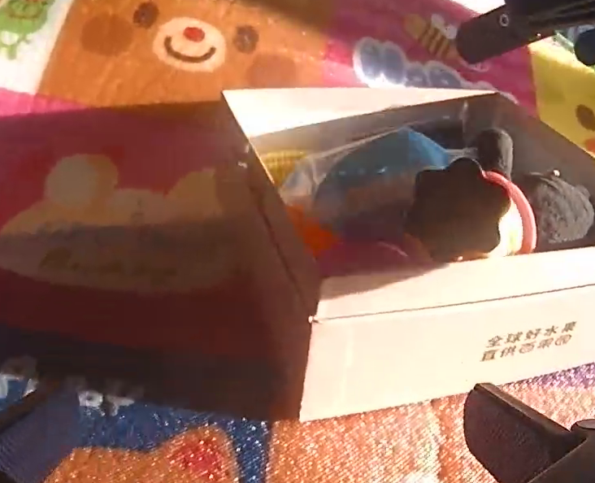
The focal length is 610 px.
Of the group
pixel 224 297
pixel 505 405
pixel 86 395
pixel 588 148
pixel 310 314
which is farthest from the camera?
pixel 588 148

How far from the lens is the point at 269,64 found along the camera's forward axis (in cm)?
42.3

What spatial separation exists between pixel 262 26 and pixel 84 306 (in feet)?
0.848

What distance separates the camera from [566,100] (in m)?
0.498

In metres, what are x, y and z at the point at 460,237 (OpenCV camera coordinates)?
(0.061, -0.002, 0.223)

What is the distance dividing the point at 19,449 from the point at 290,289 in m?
0.133

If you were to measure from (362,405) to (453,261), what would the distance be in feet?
0.215

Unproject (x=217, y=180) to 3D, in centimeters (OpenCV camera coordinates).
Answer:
(-5.0, -3.9, 38.0)

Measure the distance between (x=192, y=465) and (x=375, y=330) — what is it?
0.081m

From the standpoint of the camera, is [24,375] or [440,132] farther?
[440,132]

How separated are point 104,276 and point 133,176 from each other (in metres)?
0.100

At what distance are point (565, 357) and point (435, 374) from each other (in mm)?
71

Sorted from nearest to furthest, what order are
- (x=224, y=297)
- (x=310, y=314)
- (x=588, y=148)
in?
(x=310, y=314) → (x=224, y=297) → (x=588, y=148)

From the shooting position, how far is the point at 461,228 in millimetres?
224

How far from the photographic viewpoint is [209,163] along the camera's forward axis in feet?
1.268

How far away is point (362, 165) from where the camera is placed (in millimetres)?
260

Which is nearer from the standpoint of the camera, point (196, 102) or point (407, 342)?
point (407, 342)

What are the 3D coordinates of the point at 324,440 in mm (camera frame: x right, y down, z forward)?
(11, 75, 220)

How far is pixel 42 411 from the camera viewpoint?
114mm

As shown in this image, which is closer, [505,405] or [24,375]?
[505,405]

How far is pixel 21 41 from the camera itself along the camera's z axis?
0.387 meters

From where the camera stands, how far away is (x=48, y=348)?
247mm

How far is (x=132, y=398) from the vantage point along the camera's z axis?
0.230 metres
